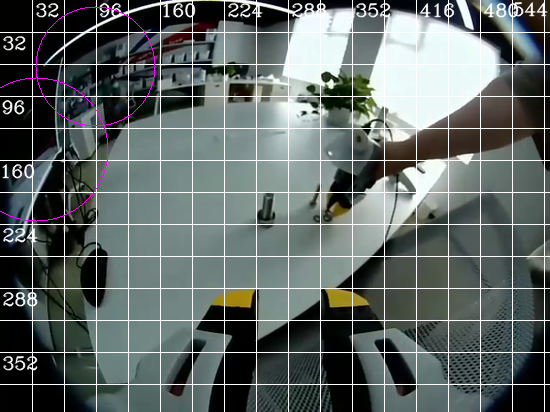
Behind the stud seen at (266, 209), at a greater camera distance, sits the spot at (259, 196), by 9 centimetres.
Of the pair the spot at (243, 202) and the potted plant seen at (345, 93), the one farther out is the potted plant seen at (345, 93).
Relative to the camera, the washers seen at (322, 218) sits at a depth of 39 centimetres.
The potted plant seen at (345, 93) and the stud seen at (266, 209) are 88 centimetres apart.
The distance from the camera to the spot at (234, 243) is 31 centimetres.
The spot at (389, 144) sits 27 centimetres from the camera.
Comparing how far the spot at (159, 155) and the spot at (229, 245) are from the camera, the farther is the spot at (159, 155).
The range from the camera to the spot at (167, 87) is 177 centimetres.
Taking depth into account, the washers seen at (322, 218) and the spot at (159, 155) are 53 centimetres apart.
